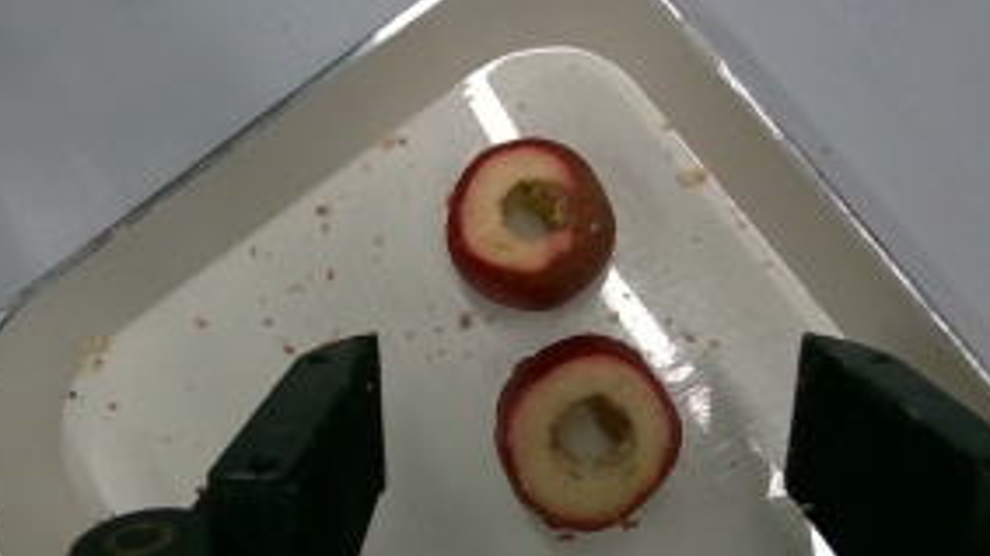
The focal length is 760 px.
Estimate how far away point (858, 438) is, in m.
0.08
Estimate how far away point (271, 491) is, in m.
0.07
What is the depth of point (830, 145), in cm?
14.3
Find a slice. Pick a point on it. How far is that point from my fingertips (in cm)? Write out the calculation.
Where the fingertips would meet: at (580, 379), depth ≈ 11.2 cm
Slice: at (585, 414), depth ≈ 12.3 cm
Forward = object depth - fingertip depth = 12.3 - 11.2 = 1.1 cm
Right of the fingertips ≈ 0.2 cm
Down from the fingertips ≈ 0.6 cm
Distance = √(forward² + right² + down²) = √(1.1² + 0.2² + 0.6²) = 1.3 cm
